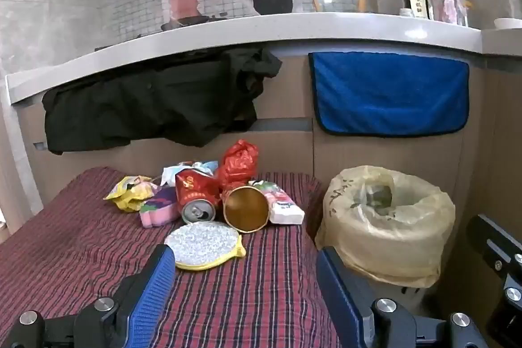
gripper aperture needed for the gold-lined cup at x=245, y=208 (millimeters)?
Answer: 68 millimetres
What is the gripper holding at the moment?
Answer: Nothing
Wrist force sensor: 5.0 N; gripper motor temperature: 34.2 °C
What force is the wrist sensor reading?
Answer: The wrist force sensor reads 5.0 N.
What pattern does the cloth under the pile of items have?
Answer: Striped plaid
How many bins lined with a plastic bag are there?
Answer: One
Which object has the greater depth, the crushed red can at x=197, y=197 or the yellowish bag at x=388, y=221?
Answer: The crushed red can lies farther out.
